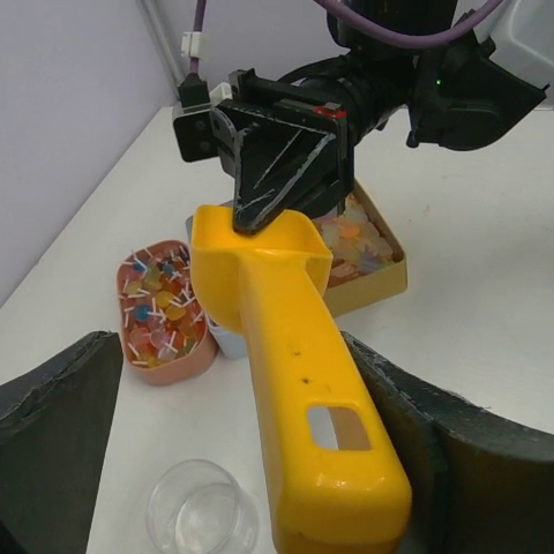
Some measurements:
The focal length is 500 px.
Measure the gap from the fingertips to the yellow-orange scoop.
Approx. 7.1 centimeters
